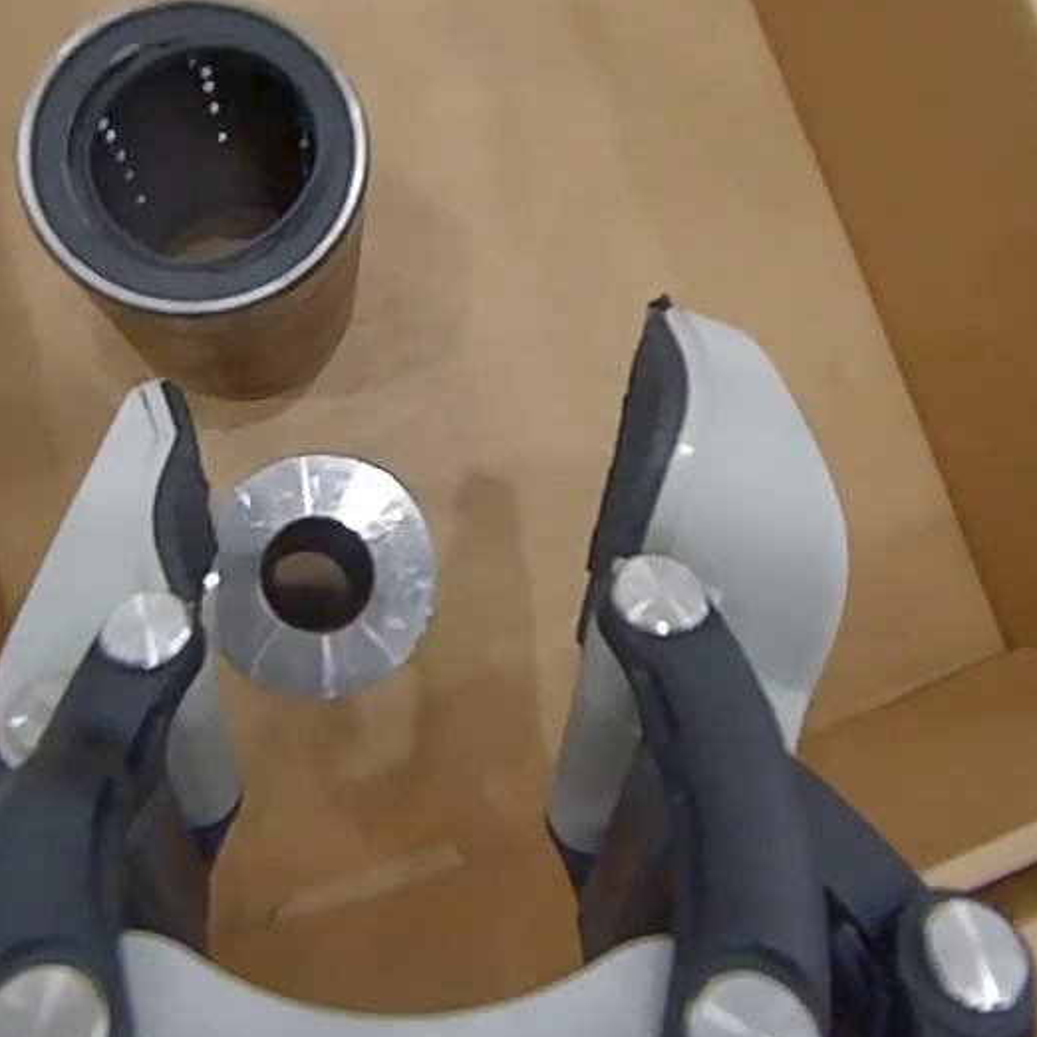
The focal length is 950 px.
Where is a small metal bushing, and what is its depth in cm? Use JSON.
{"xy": [195, 144], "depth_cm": 15.6}
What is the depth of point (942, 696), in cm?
19.3
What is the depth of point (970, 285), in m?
0.186
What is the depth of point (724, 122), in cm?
21.8
